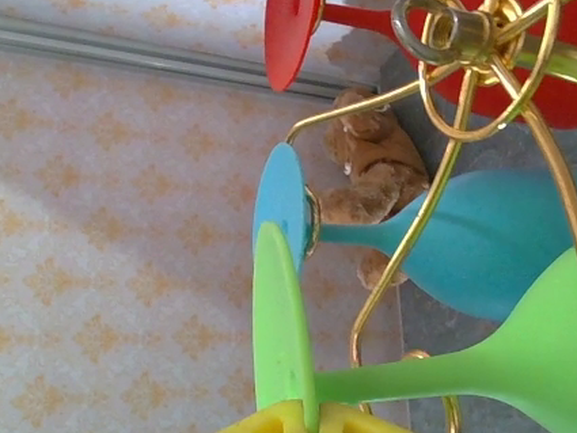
Guess how far the spot at 7,329 is from the lens. 64.8 cm
So how far away from us is the spot at 110,26 in this picture? 75.3 cm
How much distance separates the camera from the spot at 250,220? 79.7 cm
How much distance separates the camera from the spot at 19,340? 64.9 cm
